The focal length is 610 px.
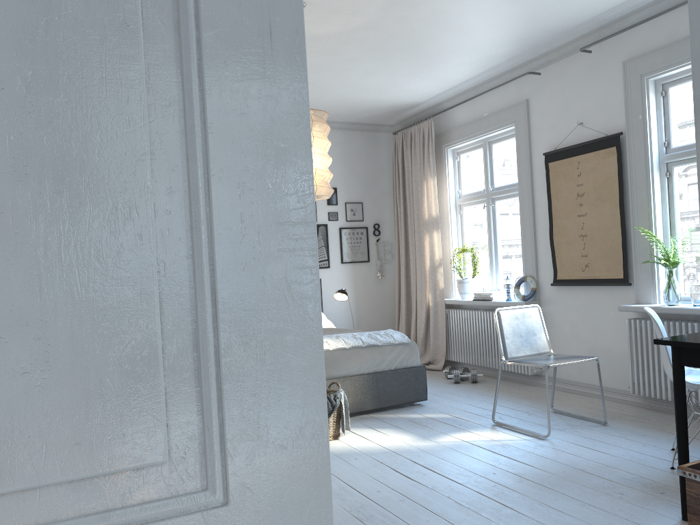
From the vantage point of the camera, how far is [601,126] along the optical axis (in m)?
4.67

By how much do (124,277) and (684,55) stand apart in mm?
4438

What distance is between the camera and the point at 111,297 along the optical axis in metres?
0.60

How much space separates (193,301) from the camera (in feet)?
2.12

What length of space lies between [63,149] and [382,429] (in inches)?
152

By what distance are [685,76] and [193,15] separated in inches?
173

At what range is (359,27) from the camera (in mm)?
4260

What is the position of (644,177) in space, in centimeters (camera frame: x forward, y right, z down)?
(434, 211, -69)

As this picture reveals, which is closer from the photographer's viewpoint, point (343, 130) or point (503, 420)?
point (503, 420)

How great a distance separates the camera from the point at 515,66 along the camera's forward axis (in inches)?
209

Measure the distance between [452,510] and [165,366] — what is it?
8.02 ft

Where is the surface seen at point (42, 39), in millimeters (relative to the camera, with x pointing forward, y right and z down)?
(581, -295, -225)

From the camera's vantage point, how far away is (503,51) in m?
4.92

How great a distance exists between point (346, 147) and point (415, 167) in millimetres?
932

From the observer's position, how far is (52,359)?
1.90 ft

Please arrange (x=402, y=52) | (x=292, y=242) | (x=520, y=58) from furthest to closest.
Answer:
(x=520, y=58), (x=402, y=52), (x=292, y=242)

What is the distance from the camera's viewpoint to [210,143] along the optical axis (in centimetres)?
65

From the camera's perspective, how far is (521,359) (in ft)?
13.5

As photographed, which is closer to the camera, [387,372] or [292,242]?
[292,242]

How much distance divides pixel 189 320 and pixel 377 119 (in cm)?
658

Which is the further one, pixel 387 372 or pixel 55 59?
pixel 387 372

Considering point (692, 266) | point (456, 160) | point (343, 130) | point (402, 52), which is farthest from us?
point (343, 130)

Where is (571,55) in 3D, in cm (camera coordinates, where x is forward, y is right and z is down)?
(490, 179, -176)
